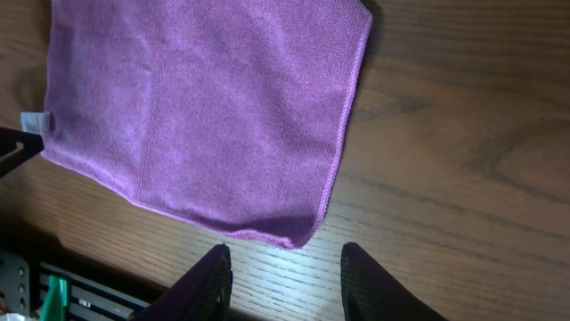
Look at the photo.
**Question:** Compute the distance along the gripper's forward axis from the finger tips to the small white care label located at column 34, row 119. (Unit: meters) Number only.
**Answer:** 0.192

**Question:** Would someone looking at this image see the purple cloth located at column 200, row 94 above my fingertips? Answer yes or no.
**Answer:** yes

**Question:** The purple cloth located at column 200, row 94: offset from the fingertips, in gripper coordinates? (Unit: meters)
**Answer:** left 0.069; up 0.021; forward 0.169

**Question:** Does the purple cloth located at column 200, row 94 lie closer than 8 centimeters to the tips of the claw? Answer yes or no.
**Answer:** no

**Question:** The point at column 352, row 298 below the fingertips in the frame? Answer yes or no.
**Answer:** yes

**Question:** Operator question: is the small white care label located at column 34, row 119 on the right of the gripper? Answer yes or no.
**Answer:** no

